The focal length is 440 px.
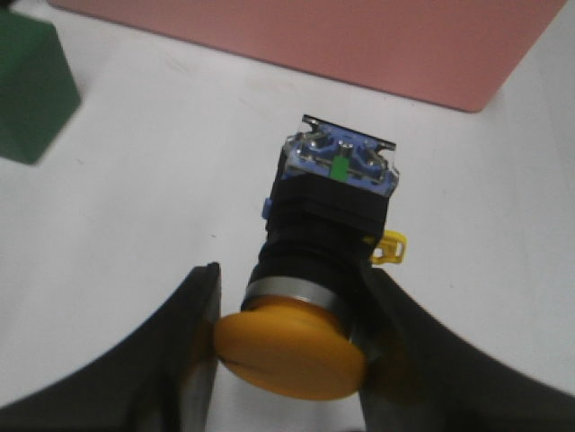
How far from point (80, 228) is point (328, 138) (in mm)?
153

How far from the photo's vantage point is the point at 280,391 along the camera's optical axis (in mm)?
112

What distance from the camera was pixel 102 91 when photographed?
280mm

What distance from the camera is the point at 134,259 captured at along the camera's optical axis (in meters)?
0.218

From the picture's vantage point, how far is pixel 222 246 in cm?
22.7

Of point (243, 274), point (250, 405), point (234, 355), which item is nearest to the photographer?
point (234, 355)

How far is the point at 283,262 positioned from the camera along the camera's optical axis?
0.359 feet

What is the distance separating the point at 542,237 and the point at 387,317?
0.200 m

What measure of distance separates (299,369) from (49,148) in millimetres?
214

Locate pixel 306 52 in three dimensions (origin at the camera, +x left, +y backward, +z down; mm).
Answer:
(-12, -278, -90)

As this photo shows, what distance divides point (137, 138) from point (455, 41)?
19.0 cm

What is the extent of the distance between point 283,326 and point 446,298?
0.506 feet

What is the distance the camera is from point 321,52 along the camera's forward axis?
27.5cm

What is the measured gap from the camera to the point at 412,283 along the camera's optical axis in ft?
0.739

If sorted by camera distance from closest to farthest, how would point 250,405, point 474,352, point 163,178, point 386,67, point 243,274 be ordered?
point 474,352
point 250,405
point 243,274
point 163,178
point 386,67

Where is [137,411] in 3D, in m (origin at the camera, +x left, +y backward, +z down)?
(0.021, -0.061, 0.029)

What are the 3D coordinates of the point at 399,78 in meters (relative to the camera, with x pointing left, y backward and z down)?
(-0.070, -0.278, -0.074)

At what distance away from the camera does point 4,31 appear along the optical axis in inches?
8.70

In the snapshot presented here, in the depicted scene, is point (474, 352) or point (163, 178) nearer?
point (474, 352)

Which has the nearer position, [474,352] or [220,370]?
[474,352]

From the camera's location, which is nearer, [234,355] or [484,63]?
[234,355]

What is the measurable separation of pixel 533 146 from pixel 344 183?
0.222 meters

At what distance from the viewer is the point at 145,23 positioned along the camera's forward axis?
303 mm
